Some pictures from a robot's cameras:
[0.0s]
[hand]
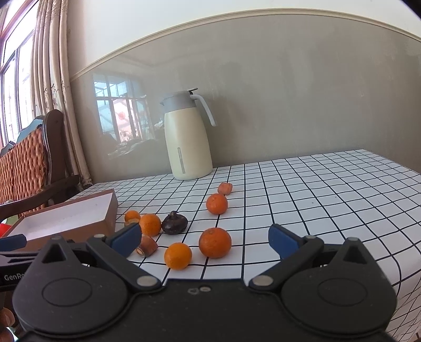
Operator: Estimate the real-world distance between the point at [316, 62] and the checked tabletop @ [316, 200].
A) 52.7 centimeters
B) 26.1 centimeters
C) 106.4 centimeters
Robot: A) 52.7 centimeters
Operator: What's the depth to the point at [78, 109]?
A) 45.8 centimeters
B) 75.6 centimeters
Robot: B) 75.6 centimeters
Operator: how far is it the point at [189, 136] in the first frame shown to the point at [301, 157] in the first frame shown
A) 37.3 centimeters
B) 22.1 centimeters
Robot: A) 37.3 centimeters
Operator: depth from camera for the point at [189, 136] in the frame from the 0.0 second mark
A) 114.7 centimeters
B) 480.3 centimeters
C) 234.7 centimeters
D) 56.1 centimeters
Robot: D) 56.1 centimeters
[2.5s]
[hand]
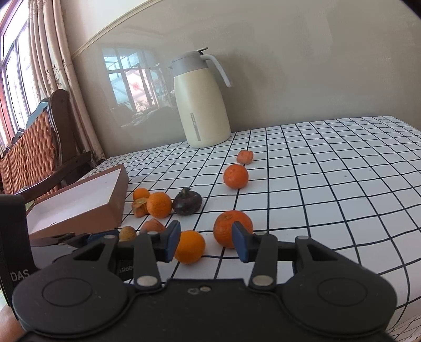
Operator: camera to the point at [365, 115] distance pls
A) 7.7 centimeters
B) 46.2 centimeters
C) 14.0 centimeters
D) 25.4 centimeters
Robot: B) 46.2 centimeters
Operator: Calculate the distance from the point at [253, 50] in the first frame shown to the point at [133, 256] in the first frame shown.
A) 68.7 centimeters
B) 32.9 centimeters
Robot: A) 68.7 centimeters
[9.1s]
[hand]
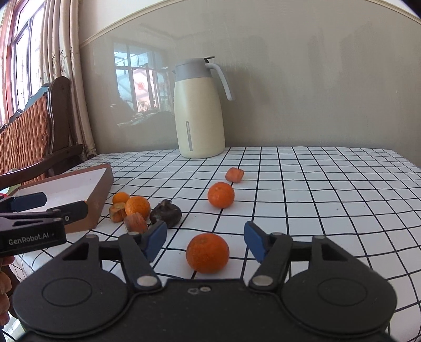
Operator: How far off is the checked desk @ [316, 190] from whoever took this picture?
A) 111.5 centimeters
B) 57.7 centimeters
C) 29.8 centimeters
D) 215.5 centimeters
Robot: C) 29.8 centimeters
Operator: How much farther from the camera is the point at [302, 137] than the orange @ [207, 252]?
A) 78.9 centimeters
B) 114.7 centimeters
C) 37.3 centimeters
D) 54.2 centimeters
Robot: C) 37.3 centimeters
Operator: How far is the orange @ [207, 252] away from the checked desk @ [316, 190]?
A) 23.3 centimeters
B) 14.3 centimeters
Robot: A) 23.3 centimeters
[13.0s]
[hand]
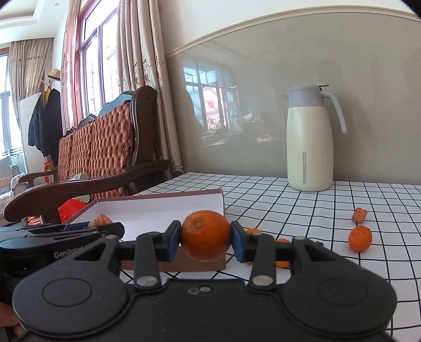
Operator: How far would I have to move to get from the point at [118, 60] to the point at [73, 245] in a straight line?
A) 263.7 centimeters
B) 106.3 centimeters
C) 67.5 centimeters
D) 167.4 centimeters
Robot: B) 106.3 centimeters
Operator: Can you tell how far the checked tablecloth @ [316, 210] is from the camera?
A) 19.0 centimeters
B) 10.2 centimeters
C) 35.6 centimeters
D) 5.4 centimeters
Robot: C) 35.6 centimeters
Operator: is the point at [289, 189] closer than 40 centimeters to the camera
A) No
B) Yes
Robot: A) No
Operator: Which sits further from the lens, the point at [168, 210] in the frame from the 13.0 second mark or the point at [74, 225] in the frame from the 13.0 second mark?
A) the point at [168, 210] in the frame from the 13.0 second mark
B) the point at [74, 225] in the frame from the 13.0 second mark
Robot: A) the point at [168, 210] in the frame from the 13.0 second mark
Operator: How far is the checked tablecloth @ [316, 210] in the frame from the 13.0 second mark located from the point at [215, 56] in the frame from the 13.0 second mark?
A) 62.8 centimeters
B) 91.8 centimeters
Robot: A) 62.8 centimeters
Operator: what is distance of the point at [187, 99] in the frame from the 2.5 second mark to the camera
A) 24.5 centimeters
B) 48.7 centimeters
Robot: B) 48.7 centimeters
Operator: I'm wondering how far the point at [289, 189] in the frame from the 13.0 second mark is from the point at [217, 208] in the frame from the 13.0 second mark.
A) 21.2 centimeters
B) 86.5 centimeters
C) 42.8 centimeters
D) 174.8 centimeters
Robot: A) 21.2 centimeters
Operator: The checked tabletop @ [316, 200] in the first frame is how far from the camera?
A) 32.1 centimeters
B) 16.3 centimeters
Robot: A) 32.1 centimeters
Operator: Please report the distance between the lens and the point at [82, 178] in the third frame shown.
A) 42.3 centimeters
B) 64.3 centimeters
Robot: A) 42.3 centimeters
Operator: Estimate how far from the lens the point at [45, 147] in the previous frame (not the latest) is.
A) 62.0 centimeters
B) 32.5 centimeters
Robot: A) 62.0 centimeters
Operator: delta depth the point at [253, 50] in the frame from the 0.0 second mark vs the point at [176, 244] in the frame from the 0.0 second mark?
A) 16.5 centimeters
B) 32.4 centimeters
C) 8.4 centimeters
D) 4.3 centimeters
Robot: B) 32.4 centimeters
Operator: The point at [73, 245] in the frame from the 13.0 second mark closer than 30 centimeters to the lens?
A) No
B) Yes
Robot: B) Yes
